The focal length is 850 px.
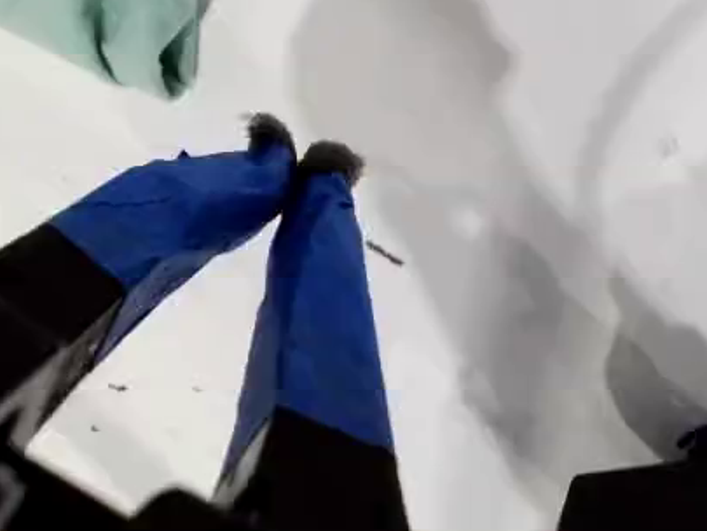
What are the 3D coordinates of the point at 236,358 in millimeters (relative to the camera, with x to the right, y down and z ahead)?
(-48, 38, 347)

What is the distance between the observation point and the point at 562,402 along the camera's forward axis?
0.963 feet

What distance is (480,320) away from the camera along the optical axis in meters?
0.297

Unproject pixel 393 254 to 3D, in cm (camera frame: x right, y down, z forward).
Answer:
(1.4, -0.4, 30.4)

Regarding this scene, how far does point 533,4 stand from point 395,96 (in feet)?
0.173

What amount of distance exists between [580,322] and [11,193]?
25.0 centimetres

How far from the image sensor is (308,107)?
0.300m

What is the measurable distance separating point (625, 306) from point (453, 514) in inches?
4.11

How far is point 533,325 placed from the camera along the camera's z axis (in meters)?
0.290

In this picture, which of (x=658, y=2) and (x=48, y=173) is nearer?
(x=658, y=2)

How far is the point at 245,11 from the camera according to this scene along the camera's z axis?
298 mm

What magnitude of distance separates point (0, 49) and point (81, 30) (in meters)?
0.054

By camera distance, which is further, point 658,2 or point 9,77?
point 9,77

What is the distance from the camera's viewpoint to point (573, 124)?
265mm

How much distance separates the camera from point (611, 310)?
0.278 meters

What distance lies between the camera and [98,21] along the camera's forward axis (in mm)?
319

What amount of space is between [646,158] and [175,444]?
0.752 ft

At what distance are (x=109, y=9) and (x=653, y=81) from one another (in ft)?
0.638

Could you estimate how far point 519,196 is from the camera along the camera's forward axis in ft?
0.916

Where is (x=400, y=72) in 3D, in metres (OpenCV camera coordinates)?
(0.016, -0.064, 0.282)
